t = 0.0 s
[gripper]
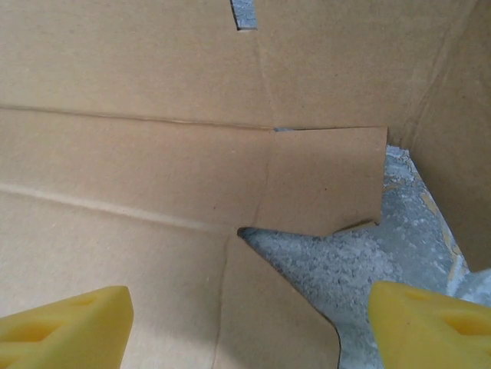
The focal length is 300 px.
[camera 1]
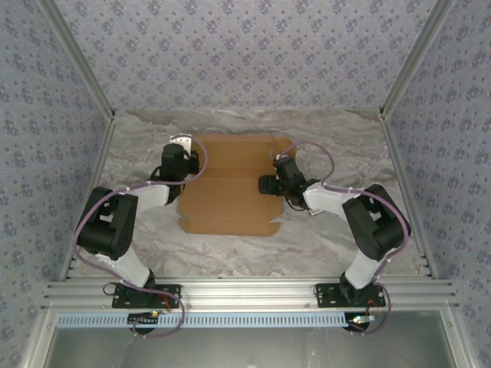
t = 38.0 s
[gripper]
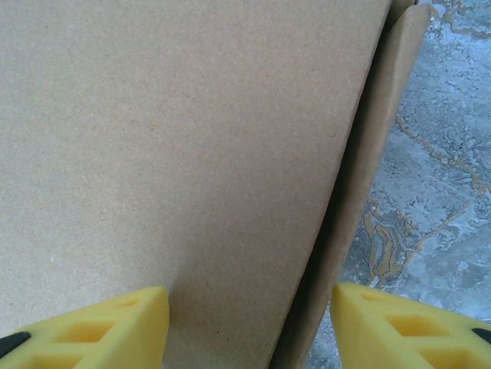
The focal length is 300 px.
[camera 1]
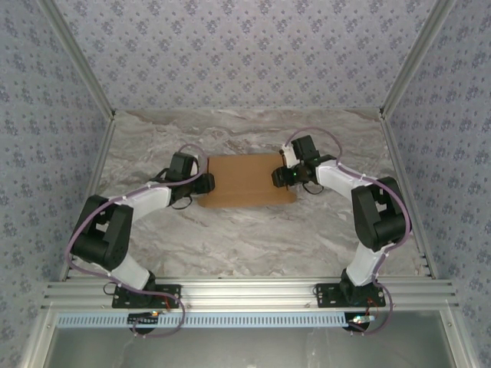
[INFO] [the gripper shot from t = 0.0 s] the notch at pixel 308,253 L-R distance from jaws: 2.6 centimeters to the right
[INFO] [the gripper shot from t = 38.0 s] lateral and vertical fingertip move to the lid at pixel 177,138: 2.3 centimeters to the left / 4.4 centimeters up
